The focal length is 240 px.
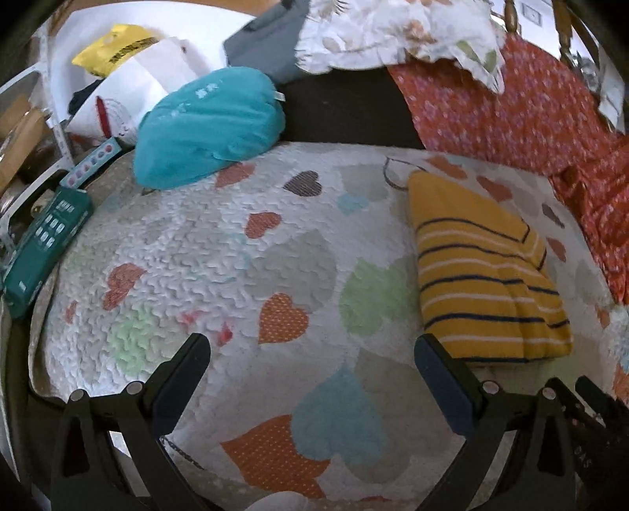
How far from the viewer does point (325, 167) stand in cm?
44.9

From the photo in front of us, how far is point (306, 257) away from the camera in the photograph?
0.309m

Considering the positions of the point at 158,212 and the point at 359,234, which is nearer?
the point at 359,234

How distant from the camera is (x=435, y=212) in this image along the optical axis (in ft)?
0.875

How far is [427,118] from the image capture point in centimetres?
45.2

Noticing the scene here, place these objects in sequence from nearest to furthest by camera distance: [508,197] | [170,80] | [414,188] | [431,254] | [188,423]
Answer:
[188,423] < [431,254] < [414,188] < [508,197] < [170,80]

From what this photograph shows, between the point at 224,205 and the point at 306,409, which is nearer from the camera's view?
the point at 306,409

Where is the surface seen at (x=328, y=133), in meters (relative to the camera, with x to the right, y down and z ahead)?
(0.039, -0.325, 0.542)

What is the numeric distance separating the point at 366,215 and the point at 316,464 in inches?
12.68

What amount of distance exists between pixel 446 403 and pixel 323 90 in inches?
24.10

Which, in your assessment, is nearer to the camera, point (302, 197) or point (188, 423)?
point (188, 423)

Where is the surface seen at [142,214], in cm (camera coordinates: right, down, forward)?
(-35.2, -10.4, 40.6)

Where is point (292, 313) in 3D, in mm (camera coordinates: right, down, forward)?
(-22, 53, 257)

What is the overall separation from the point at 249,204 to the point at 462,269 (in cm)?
33.9

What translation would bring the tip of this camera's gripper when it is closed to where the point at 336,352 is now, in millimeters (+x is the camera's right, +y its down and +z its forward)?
(23, 51, 93)

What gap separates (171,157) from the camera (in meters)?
0.399

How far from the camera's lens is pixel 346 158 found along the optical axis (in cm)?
46.8

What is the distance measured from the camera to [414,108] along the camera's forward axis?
0.442 metres

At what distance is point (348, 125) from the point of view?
1.695ft

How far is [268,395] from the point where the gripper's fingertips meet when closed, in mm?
118

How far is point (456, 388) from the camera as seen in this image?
0.212ft

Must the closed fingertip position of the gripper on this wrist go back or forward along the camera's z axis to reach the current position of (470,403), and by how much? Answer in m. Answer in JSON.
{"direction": "back", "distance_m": 0.076}

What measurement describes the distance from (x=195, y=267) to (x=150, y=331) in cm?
11.2

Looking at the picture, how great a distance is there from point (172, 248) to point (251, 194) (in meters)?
0.168

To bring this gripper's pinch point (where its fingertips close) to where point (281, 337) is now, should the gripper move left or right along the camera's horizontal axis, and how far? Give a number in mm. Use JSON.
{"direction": "left", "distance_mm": 32}

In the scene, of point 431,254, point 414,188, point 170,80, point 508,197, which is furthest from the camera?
point 170,80

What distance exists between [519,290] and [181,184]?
60.0 cm
